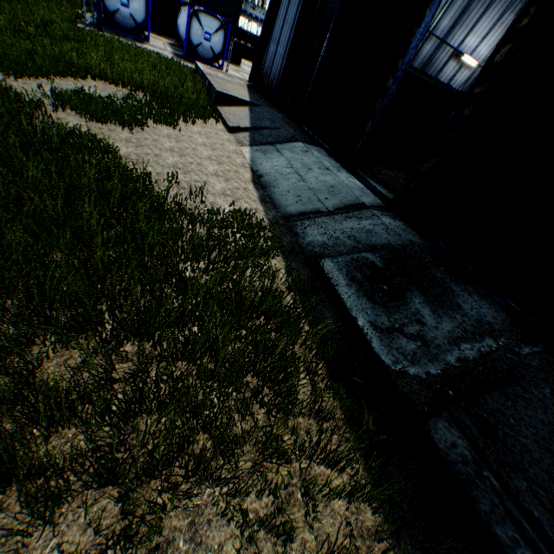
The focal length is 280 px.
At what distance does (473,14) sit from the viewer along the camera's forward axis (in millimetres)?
17234

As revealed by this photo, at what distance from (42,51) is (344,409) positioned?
1298cm

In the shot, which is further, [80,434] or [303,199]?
[303,199]

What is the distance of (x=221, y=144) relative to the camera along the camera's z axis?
8.83 m

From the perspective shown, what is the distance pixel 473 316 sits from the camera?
4.63 meters

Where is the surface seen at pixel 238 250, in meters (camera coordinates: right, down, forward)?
(-0.56, -0.38, 4.01)

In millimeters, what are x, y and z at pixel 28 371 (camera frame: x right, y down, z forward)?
(-1997, 761, 2223)

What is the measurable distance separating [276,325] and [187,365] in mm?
1155

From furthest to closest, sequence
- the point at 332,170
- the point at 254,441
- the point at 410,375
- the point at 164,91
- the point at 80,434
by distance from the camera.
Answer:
the point at 164,91 → the point at 332,170 → the point at 410,375 → the point at 254,441 → the point at 80,434

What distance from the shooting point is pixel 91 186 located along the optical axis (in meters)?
4.41

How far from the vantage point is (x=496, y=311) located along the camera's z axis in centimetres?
498

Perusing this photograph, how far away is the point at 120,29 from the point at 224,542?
86.2 feet

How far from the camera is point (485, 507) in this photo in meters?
2.65

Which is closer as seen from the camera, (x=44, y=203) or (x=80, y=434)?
(x=80, y=434)

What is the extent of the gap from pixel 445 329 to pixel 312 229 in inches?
126

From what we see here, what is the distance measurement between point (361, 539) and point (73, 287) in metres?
3.47

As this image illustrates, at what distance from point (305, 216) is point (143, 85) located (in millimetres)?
8495

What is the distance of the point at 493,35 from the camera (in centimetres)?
1856

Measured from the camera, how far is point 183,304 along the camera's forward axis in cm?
324

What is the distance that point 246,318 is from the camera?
3.39m

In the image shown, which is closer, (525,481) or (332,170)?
(525,481)

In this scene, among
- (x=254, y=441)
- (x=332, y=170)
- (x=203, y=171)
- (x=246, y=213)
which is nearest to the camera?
(x=254, y=441)

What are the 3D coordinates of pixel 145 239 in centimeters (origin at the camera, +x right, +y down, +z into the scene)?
(-178, -51, 376)
